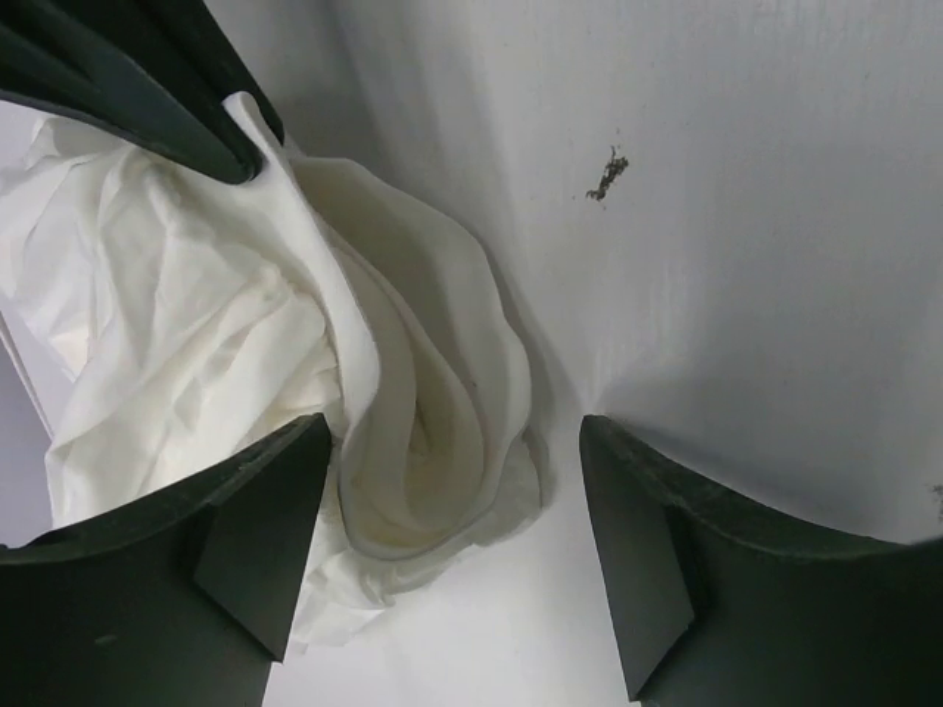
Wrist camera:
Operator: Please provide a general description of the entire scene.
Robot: A crumpled, off-white piece of fabric lies on a pale surface, with one edge pinched between dark prongs at the upper left. Two dark gripper jaws extend into view from the bottom, and a small dark smudge marks the surface at the upper right.
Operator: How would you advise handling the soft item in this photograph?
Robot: Grasp it gently by a raised fold or edge and lift it slowly so that it does not snag or slip.
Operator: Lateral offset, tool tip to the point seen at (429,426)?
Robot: Left by 0.7 cm.
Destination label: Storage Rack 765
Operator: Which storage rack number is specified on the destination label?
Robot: Storage Rack 765
